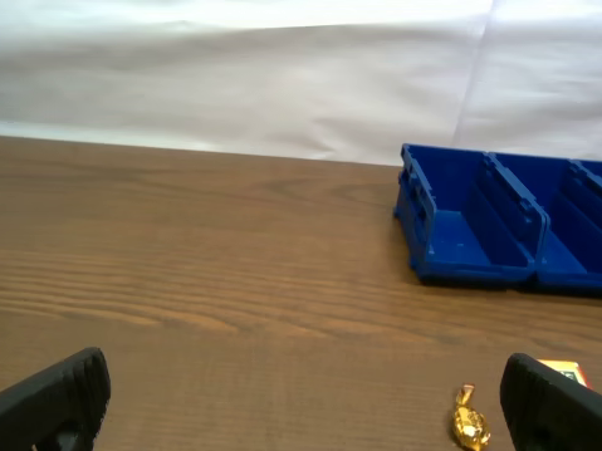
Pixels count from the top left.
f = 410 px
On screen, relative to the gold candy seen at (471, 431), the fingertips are higher.
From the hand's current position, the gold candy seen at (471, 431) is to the right.
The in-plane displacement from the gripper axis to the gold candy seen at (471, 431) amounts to 0.101 metres right and 0.149 metres down.
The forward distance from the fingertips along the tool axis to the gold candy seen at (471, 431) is 0.102 metres.
